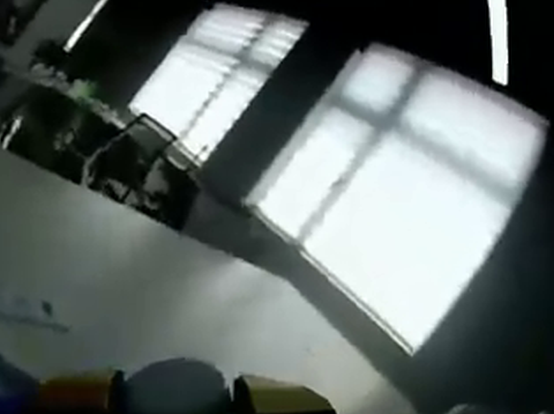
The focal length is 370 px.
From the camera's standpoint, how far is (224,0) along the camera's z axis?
14.130 feet

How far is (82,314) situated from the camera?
460 mm

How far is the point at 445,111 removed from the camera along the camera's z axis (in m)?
2.48

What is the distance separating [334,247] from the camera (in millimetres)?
2593

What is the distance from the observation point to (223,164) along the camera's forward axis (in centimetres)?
332.2

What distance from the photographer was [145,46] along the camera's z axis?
448.1 centimetres

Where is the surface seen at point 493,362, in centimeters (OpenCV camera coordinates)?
(127.3, 84.9, 173.4)

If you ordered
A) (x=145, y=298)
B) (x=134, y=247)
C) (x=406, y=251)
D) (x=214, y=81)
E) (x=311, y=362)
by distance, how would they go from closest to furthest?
1. (x=145, y=298)
2. (x=134, y=247)
3. (x=311, y=362)
4. (x=406, y=251)
5. (x=214, y=81)

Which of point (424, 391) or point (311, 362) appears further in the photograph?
point (424, 391)

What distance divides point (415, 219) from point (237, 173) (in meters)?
1.57

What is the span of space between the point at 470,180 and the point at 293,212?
1.34 m

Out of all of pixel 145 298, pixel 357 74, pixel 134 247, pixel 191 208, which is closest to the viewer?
pixel 145 298

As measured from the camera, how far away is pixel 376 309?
226.5 centimetres

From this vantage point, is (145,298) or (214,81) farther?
(214,81)

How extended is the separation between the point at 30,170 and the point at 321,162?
7.800ft

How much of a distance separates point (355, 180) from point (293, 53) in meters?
1.49

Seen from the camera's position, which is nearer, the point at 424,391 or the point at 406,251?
the point at 424,391

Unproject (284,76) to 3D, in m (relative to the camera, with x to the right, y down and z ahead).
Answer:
(0.106, -1.202, 3.337)

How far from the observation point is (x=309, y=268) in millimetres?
2608

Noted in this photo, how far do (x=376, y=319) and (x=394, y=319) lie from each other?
114mm

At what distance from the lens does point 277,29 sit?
143.81 inches

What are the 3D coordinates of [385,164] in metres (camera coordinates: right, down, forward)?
(0.789, -0.295, 2.606)

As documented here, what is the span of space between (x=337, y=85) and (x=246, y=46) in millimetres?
1316
